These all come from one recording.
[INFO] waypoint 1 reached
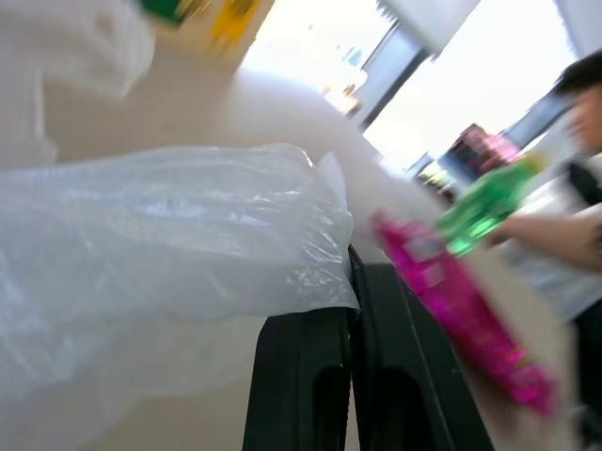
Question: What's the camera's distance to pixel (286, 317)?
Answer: About 2.7 inches

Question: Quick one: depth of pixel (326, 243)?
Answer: About 3.2 inches

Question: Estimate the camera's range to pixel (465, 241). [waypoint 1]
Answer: About 20.3 inches

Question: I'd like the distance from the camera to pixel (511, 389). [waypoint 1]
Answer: About 10.7 inches

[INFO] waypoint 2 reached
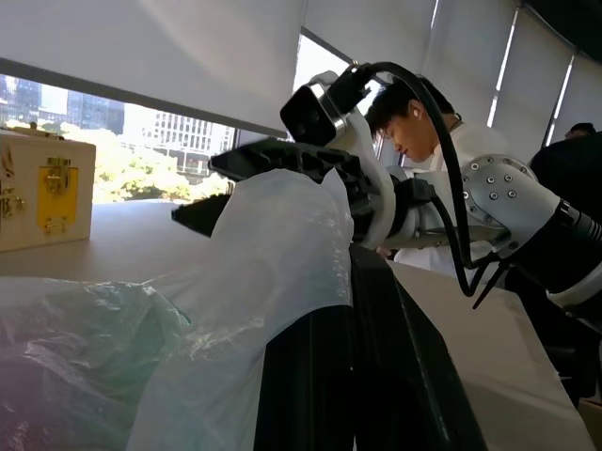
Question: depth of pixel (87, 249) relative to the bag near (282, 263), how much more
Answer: About 15.5 inches

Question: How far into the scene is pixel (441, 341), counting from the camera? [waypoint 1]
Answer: About 2.5 inches

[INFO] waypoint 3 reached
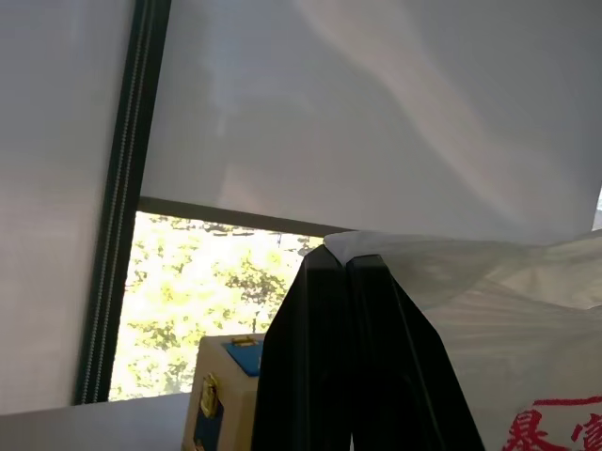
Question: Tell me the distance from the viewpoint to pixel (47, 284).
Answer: About 18.4 inches

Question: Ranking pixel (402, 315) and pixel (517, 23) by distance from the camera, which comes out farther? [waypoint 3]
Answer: Pixel (517, 23)

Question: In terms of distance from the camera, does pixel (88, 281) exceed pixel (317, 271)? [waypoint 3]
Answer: Yep

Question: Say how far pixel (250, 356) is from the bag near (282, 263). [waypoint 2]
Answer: About 0.8 inches

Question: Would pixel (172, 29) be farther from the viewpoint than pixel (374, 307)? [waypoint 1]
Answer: Yep

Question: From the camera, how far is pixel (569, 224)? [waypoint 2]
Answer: About 9.5 inches

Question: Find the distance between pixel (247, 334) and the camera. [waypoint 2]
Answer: About 2.7 inches

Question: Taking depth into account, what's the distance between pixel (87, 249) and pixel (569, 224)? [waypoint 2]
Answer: About 19.9 inches

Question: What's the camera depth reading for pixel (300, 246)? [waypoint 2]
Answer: About 3.1 inches

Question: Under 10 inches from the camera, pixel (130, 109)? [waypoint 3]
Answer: Nope

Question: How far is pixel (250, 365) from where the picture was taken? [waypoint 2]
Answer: About 2.6 inches

